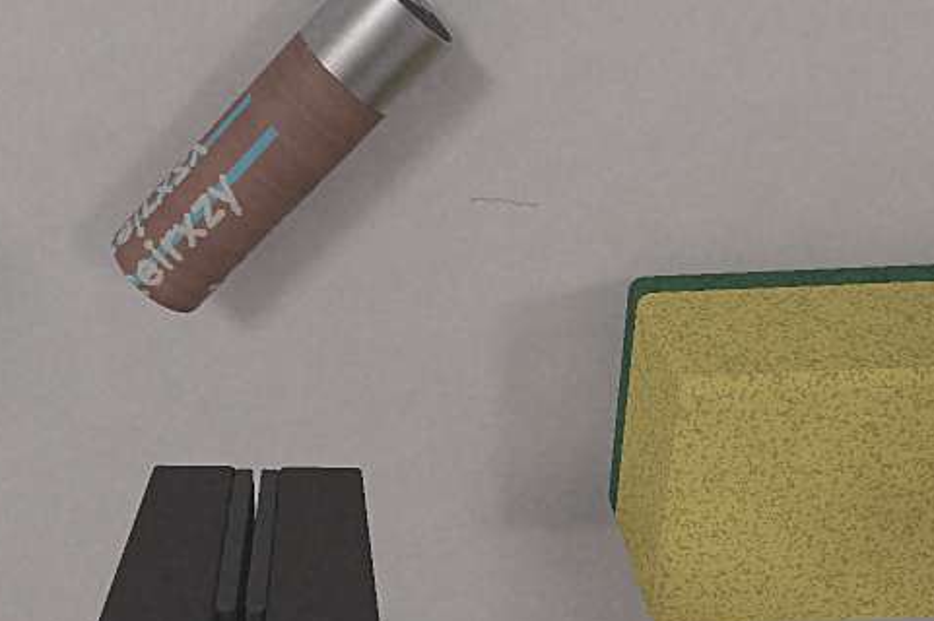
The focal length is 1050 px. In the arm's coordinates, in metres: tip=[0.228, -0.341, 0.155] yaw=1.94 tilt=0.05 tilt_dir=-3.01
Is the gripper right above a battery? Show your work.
Battery: pixel (282, 136)
Going straight down, the gripper lands at: (291, 204)
Gap right in the picture ≈ 0.000 m
Gap up in the picture ≈ 0.022 m
Picture right, in the arm's axes = (cos(yaw), sin(yaw)) = (cos(1.94), sin(1.94)) = (-0.361, 0.933)
Picture up, in the arm's axes = (-sin(yaw), cos(yaw)) = (-0.933, -0.361)
Move = gap right * picture right + gap up * picture up = 0.000 * (-0.361, 0.933) + 0.022 * (-0.933, -0.361) = (-0.021, -0.008) m
New position = tip + move = (0.228, -0.341) + (-0.021, -0.008) = (0.207, -0.349) m
Length of the move = sqrt((-0.021)^2 + (-0.008)^2) = 0.022 m
Lined up (within 0.02 m)? 0.022 >= 0.02, so no
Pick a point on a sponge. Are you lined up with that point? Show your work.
Sponge: pixel (888, 441)
Going straight down, the gripper lands at: (291, 204)
Gap right in the picture ≈ 0.108 m
Gap up in the picture ≈ -0.027 m
Picture right, in the arm's axes = (cos(yaw), sin(yaw)) = (cos(1.94), sin(1.94)) = (-0.361, 0.933)
Picture up, in the arm's axes = (-sin(yaw), cos(yaw)) = (-0.933, -0.361)
Move = gap right * picture right + gap up * picture up = 0.108 * (-0.361, 0.933) + (-0.027) * (-0.933, -0.361) = (-0.014, 0.111) m
New position = tip + move = (0.228, -0.341) + (-0.014, 0.111) = (0.214, -0.230) m
Length of the move = sqrt((-0.014)^2 + 0.111^2) = 0.112 m
Lined up (within 0.02 m)? 0.112 >= 0.02, so no
